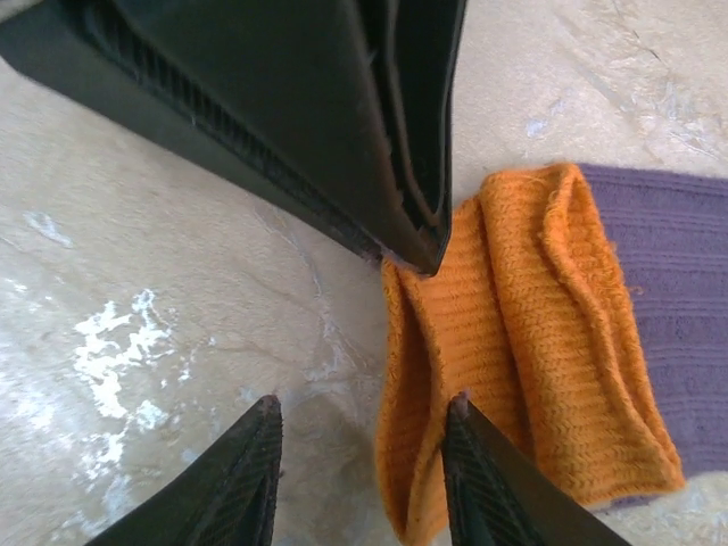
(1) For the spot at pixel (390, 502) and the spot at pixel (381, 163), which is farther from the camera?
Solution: The spot at pixel (390, 502).
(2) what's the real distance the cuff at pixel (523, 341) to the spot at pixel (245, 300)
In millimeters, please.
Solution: 68 mm.
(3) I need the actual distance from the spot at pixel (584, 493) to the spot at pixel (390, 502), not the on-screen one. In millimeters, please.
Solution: 42 mm.
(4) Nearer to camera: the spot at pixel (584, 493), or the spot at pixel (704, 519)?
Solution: The spot at pixel (584, 493).
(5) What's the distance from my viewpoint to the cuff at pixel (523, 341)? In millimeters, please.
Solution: 107 mm.
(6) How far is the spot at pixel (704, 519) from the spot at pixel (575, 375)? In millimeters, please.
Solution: 72 mm.
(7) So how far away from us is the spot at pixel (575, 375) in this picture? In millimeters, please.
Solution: 103 mm.
